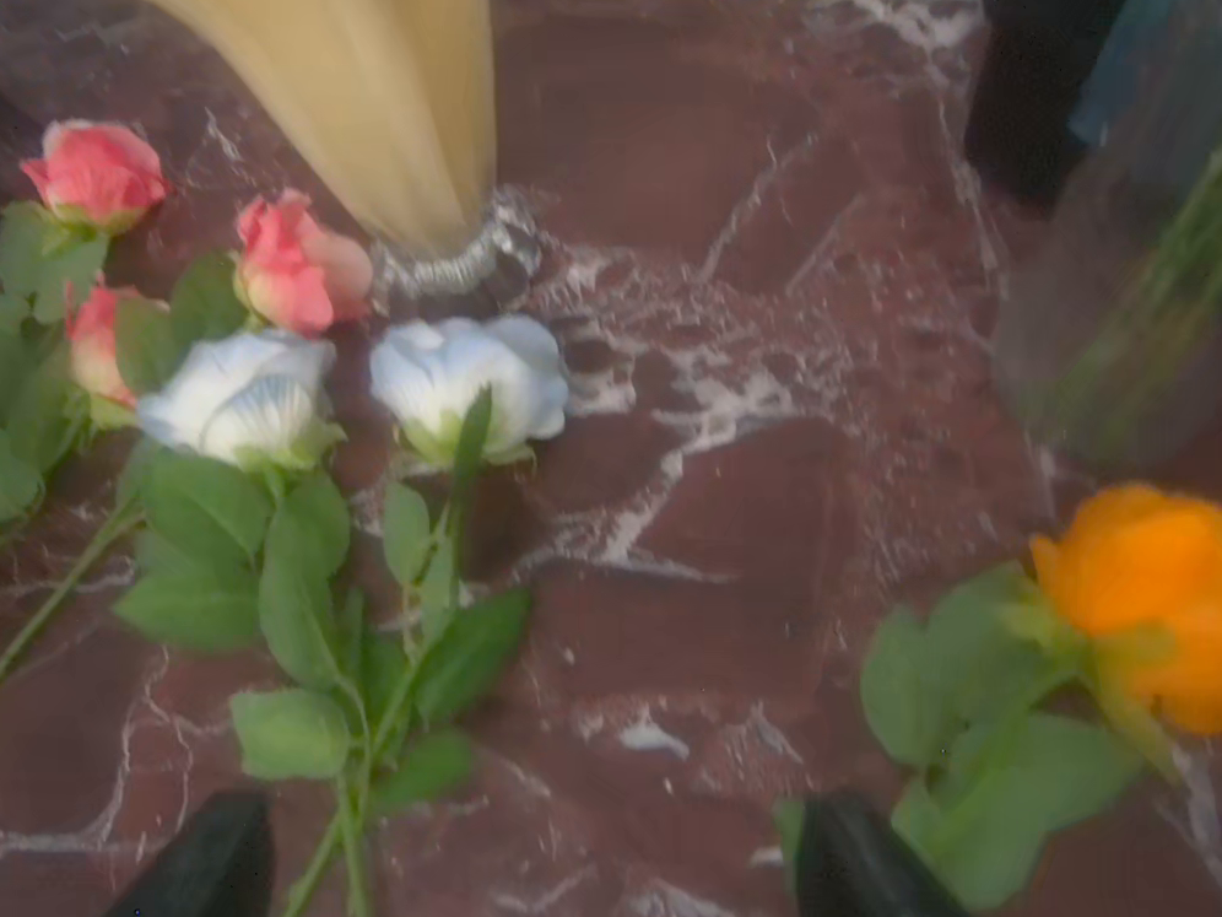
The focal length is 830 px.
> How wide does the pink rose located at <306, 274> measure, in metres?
0.072 m
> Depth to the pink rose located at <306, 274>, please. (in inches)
15.7 in
